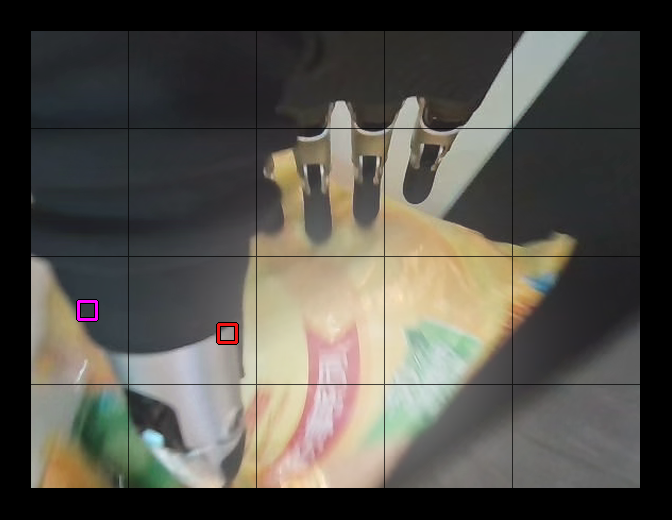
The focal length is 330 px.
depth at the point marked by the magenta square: 54 millimetres
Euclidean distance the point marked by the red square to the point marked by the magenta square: 25 millimetres
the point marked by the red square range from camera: 68 millimetres
